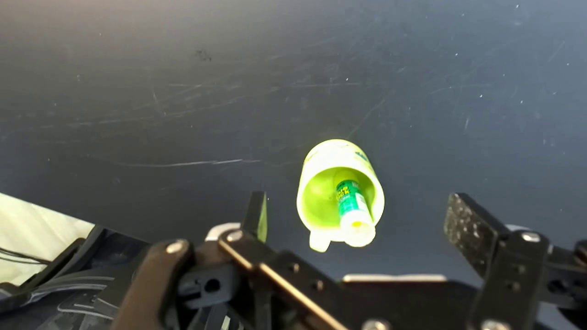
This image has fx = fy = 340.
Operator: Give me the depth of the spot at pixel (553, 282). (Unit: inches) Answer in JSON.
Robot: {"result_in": 4.5}
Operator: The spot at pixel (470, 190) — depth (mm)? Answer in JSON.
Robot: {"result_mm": 420}
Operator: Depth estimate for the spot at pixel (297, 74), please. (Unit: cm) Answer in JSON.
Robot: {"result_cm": 38.8}
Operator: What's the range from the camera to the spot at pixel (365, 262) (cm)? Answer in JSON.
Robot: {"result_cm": 46.6}
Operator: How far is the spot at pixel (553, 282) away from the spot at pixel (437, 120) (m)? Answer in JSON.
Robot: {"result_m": 0.306}
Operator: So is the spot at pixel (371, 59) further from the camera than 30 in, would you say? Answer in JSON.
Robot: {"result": false}
